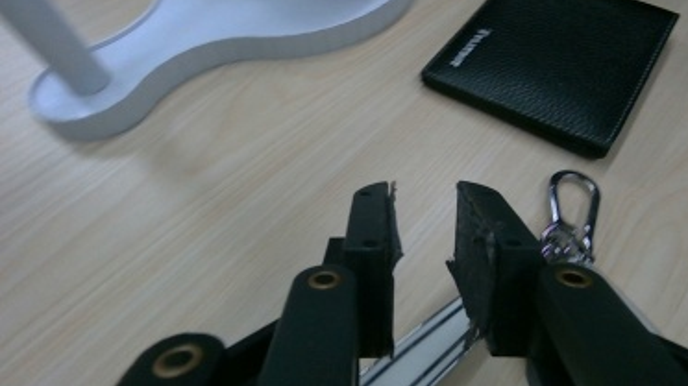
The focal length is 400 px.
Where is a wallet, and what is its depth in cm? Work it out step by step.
Position in the image: (555, 52)
Edge pixels: (474, 15), (641, 90)
Size in pixels = sqrt((641 - 474)^2 + (90 - 15)^2) = 183 px
Actual size: about 10.5 cm
Distance = focal length * actual size / size in pixels = 400 * 10.5 / 183 = 23.0 cm
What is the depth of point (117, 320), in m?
0.181
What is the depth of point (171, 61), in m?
0.263
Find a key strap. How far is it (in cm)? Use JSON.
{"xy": [417, 361], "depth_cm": 14.7}
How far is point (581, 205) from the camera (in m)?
0.170
